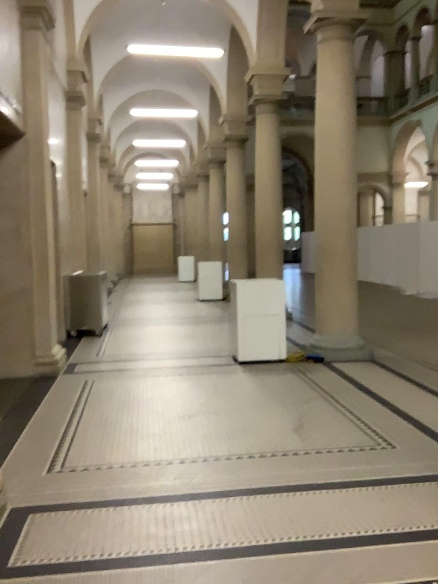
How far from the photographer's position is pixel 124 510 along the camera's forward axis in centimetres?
357

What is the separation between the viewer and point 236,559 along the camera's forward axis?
9.71ft

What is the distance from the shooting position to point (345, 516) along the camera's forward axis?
338 centimetres

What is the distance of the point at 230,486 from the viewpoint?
3844mm

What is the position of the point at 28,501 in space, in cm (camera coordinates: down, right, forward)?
(122, -111, 372)

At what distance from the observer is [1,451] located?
453 centimetres

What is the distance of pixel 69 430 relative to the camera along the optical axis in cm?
497

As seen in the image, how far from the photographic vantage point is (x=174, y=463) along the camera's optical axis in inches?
168

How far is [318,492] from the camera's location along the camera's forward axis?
3.70 m

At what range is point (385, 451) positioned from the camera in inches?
171

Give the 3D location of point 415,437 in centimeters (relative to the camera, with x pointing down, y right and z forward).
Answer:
(106, 144, 459)
